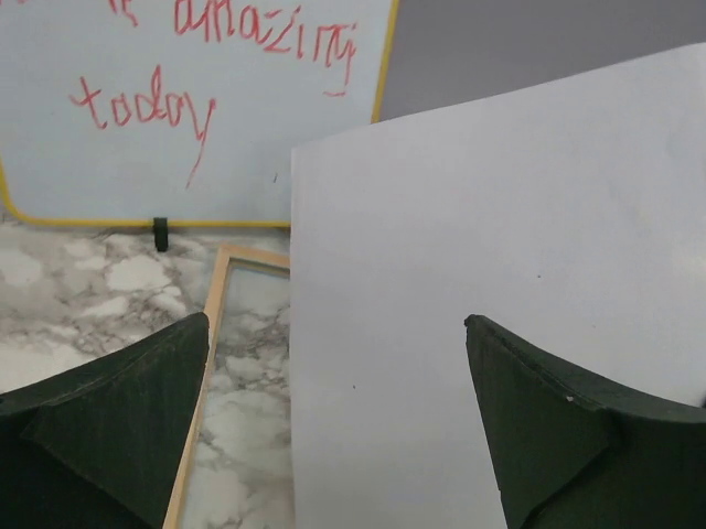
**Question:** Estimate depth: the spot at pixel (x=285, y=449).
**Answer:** 17 inches or so.

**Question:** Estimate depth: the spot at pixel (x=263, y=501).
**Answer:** 16 inches or so.

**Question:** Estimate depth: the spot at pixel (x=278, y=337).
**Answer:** 19 inches or so.

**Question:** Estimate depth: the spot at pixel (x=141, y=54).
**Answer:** 14 inches or so.

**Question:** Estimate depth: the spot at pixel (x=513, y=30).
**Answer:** 19 inches or so.

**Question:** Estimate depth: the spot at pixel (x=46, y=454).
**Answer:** 3 inches or so.

